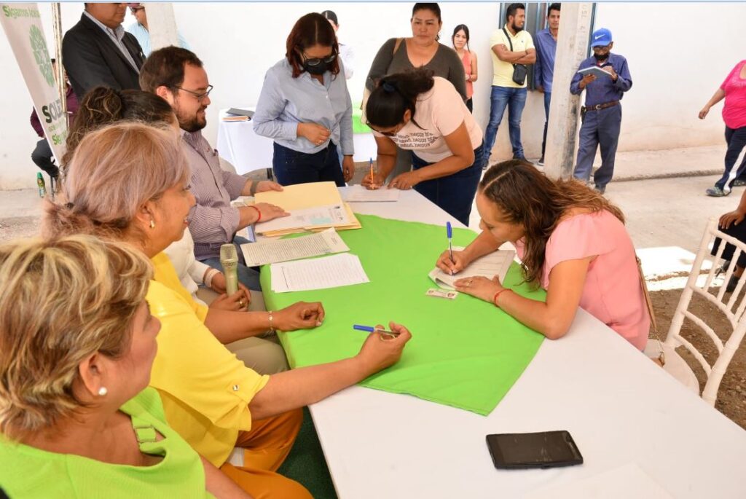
the handheld microphone depth estimate: 1.74 m
